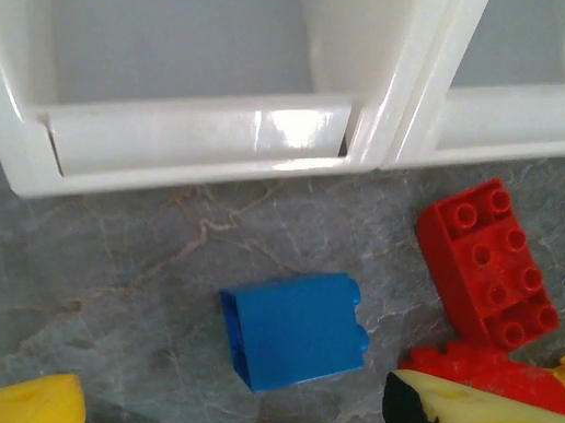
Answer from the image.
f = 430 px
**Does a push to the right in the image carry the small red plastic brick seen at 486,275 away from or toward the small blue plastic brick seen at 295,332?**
away from

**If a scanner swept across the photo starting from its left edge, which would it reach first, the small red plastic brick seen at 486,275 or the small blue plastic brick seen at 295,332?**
the small blue plastic brick

